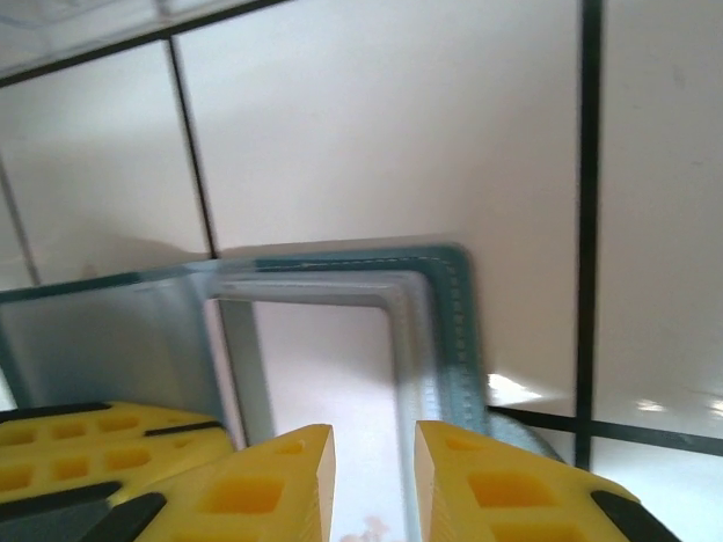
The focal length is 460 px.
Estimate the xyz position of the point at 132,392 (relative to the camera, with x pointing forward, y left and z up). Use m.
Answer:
(0.150, 0.075, -0.040)

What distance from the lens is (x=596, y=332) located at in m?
0.094

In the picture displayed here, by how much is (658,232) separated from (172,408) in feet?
0.460

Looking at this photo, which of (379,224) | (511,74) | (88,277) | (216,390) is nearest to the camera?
(511,74)

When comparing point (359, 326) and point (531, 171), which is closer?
point (531, 171)

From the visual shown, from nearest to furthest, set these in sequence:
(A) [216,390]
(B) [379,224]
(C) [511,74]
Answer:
(C) [511,74] < (B) [379,224] < (A) [216,390]

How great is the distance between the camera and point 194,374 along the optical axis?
0.452ft

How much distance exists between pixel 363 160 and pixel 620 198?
0.054 m

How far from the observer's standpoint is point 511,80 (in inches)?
3.44

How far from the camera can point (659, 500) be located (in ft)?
0.319

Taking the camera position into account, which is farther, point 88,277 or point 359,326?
point 88,277

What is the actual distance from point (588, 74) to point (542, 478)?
0.227 ft

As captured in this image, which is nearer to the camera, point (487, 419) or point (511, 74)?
point (511, 74)

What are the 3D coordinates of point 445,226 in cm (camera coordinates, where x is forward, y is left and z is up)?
(10.2, -1.9, 1.0)

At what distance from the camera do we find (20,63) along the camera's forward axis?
0.489 ft

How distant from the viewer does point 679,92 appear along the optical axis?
0.251ft

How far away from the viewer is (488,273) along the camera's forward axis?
100mm

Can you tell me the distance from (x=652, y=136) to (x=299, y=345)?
3.58 inches

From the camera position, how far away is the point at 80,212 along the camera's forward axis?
0.519 ft

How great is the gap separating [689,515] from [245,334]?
0.369 ft

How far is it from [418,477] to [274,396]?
5.5cm

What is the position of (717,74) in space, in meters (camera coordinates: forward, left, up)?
(0.074, -0.058, 0.032)

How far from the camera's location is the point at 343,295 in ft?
0.371
